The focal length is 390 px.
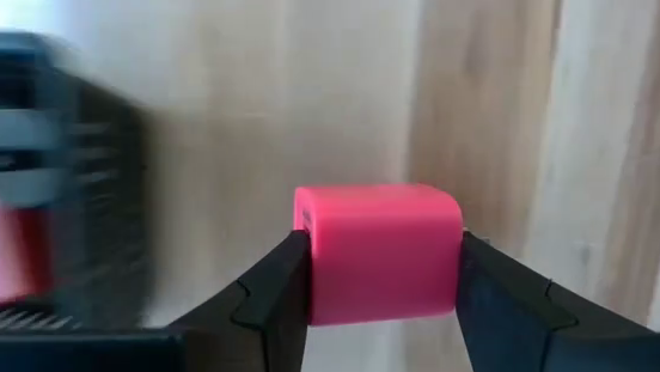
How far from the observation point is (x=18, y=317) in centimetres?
12.7

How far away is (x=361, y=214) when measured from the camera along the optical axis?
8.7 cm

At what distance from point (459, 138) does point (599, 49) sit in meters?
0.05

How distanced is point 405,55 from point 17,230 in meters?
0.13

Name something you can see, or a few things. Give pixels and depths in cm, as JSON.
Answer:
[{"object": "pink block", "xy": [379, 252], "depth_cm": 8.8}]

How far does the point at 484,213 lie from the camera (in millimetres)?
132

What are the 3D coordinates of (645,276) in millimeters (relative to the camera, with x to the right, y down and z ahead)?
(107, 31, 127)

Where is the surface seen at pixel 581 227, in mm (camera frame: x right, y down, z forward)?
(85, 14, 127)

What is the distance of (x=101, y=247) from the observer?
0.396ft

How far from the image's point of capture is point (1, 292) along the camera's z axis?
125mm

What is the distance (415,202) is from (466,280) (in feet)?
0.07

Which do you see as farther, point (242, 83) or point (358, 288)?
point (242, 83)

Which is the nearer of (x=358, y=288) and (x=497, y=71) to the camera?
(x=358, y=288)

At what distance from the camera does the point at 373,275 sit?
3.45 inches

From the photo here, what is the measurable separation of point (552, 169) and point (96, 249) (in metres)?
0.15

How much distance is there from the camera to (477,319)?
0.273 ft

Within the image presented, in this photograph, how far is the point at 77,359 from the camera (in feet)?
0.12

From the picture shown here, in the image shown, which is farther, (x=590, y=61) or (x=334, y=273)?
(x=590, y=61)
